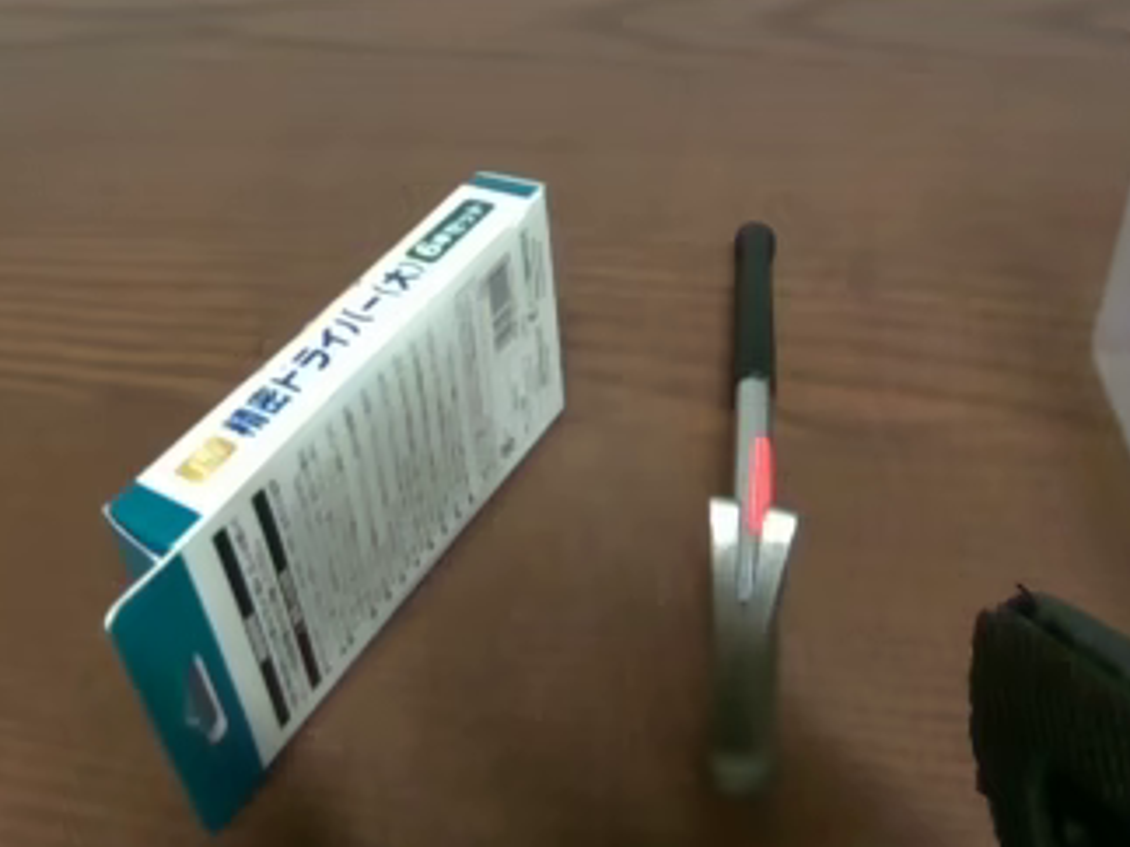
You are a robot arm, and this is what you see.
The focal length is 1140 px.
Compute the real length of the box at (285,523). A rough figure will do. Answer: 6 inches.
the depth at the box at (285,523)? A rough figure will do. Answer: 9 inches.
